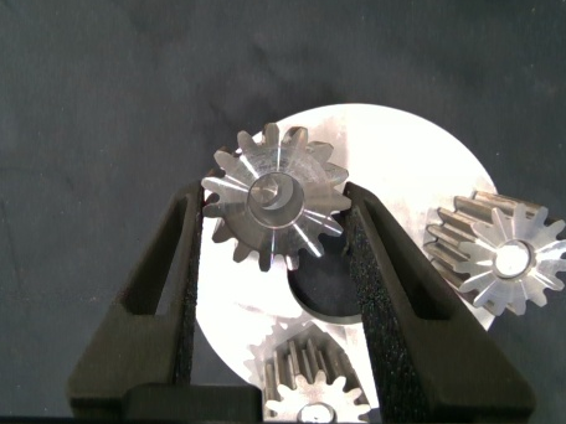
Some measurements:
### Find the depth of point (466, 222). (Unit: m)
0.153 m

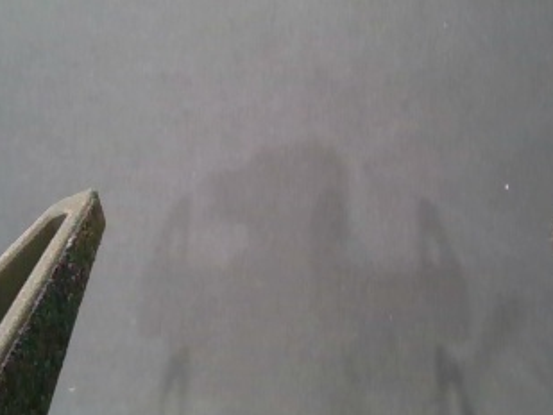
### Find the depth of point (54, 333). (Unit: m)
0.096 m

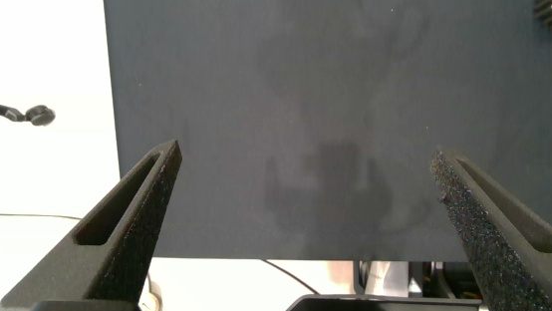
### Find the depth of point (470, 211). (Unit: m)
0.098 m

